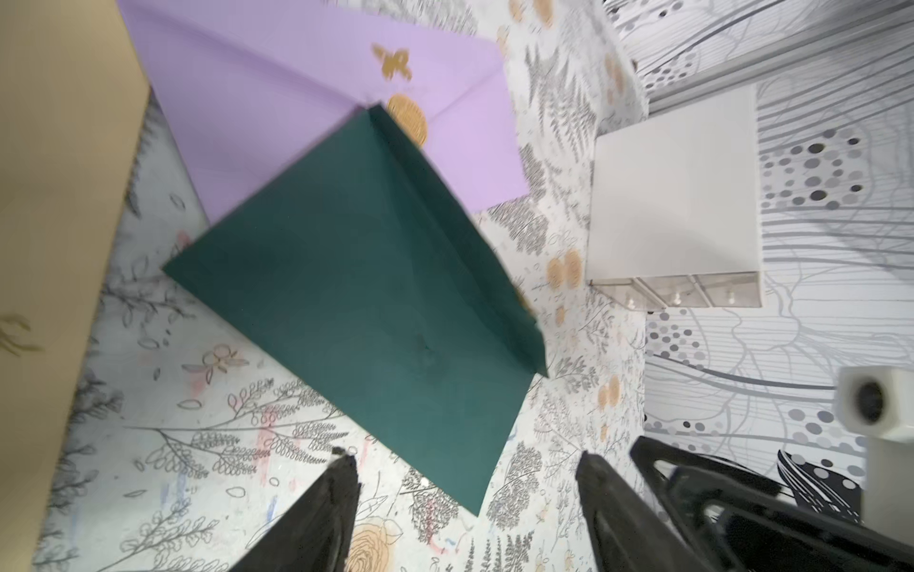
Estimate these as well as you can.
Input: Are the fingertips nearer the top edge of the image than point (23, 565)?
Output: Yep.
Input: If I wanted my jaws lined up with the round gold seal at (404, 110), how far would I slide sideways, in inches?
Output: Left: 1.3 in.
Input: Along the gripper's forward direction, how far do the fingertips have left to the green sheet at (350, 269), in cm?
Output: 8.3 cm.
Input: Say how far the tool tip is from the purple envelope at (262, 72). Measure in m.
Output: 0.161 m.
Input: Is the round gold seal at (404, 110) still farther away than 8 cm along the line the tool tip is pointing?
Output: Yep.
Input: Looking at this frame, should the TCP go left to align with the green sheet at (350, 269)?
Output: Yep.
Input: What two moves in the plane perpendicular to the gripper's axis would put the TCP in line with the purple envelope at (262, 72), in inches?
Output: Left: 3.2 in, up: 4.0 in.
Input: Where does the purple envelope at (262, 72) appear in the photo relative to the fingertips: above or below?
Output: Above.
